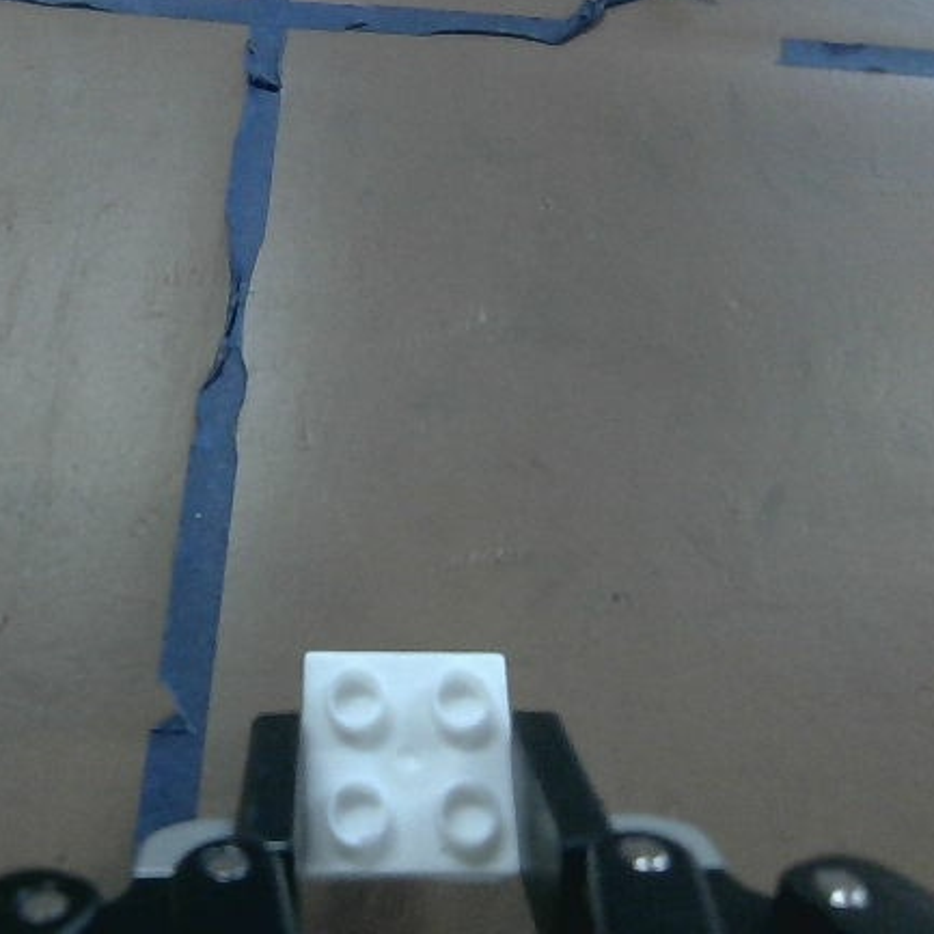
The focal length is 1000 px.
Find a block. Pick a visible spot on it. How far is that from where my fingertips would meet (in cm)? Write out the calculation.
Where the fingertips would meet: at (406, 777), depth ≈ 16.0 cm
Block: at (406, 792), depth ≈ 14.8 cm
Forward = object depth − fingertip depth = 14.8 − 16.0 = -1.2 cm
Right of the fingertips ≈ -0.1 cm
Down from the fingertips ≈ -0.2 cm
Distance = √(forward² + right² + down²) = √((-1.2)² + (-0.1)² + (-0.2)²) = 1.2 cm
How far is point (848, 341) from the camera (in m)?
0.224
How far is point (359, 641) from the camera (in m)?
0.188
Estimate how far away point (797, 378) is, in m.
0.219
